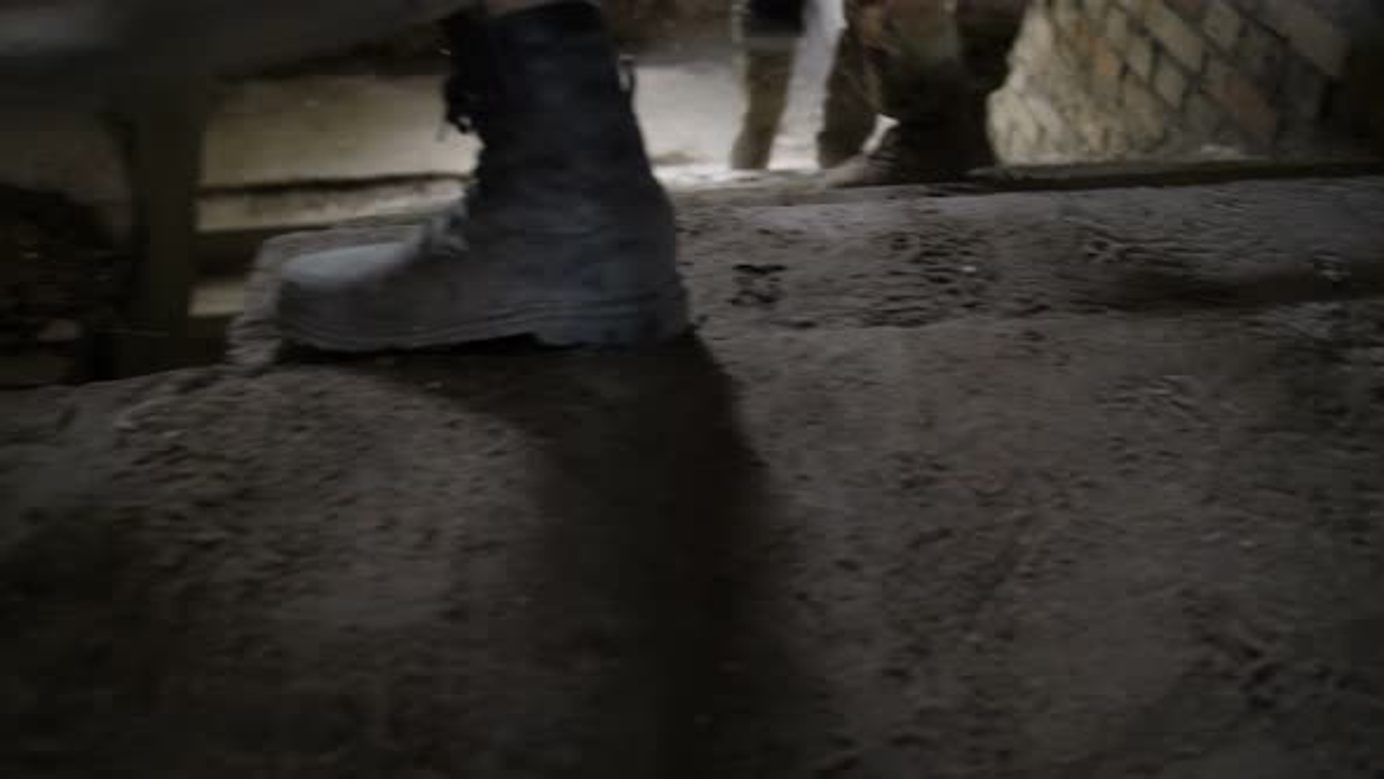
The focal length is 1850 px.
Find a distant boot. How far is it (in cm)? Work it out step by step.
Position in the image: (916, 158)
Edges: (826, 174), (988, 144)
Span in pixels = √((988 − 826)² + (174 − 144)²) = 165 px
Physical span ≈ 28.0 cm
Distance = focal length × physical span / span in pixels = 1850 × 28.0 / 165 = 313.9 cm
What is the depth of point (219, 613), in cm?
183.5
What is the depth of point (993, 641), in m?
1.827
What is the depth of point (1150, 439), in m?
1.996
